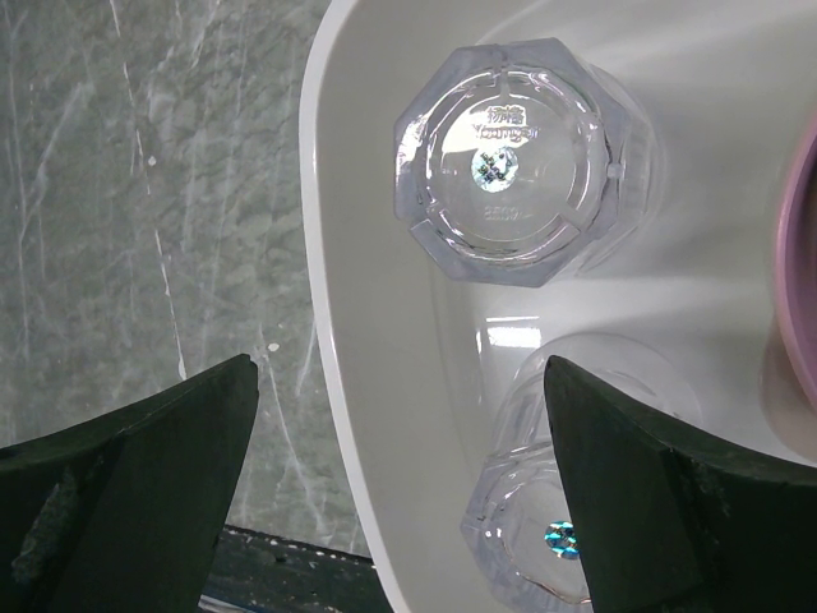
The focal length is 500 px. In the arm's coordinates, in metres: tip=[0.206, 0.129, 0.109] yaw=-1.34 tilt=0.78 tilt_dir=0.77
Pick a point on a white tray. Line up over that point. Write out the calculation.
White tray: pixel (424, 350)
Where the gripper would land: (504, 302)
Offset right in the picture ≈ -0.028 m
Offset up in the picture ≈ -0.020 m
Picture right, in the arm's axes = (cos(yaw), sin(yaw)) = (cos(-1.34), sin(-1.34)) = (0.229, -0.973)
Picture up, in the arm's axes = (-sin(yaw), cos(yaw)) = (0.973, 0.229)
Move = offset right * picture right + offset up * picture up = -0.028 * (0.229, -0.973) + (-0.020) * (0.973, 0.229) = (-0.026, 0.023) m
Target = tip + move = (0.206, 0.129) + (-0.026, 0.023) = (0.180, 0.152) m
Distance to move = sqrt((-0.026)^2 + 0.023^2) = 0.035 m
Lined up to begin with (within 0.02 m)? 0.035 >= 0.02, so no
